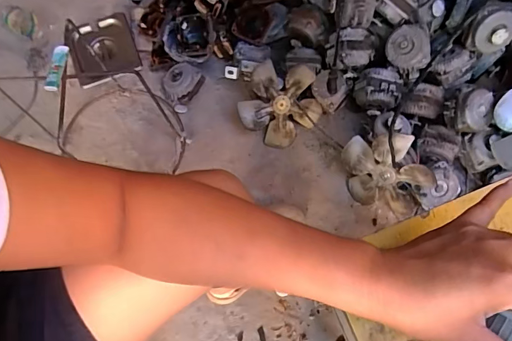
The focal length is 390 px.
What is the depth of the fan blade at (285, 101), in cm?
85.8
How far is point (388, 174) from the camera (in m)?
0.76
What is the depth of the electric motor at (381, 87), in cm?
81.6
